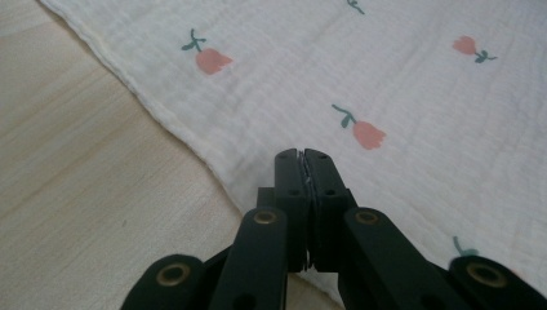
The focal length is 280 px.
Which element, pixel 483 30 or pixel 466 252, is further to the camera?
pixel 483 30

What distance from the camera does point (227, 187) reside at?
0.114 meters

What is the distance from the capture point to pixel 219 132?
0.124m

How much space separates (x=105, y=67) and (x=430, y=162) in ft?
0.525

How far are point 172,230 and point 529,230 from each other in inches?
6.18

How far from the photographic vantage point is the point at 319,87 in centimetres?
14.4

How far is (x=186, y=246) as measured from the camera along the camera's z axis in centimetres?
10.2

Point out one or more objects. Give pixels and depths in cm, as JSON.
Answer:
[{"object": "cloth", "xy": [400, 83], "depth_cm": 15.6}]

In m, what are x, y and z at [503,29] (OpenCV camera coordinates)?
(0.163, -0.089, 0.197)

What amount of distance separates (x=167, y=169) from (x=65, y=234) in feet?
0.132

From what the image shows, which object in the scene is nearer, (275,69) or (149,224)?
(149,224)

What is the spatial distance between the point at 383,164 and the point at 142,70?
0.121m

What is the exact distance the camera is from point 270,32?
156 millimetres

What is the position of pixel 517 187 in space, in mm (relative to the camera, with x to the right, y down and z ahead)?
(121, 16, 137)

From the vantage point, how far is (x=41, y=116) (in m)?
0.113

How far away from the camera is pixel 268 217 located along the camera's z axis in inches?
2.79

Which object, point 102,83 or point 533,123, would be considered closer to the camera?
point 102,83

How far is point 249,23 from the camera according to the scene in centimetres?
15.6
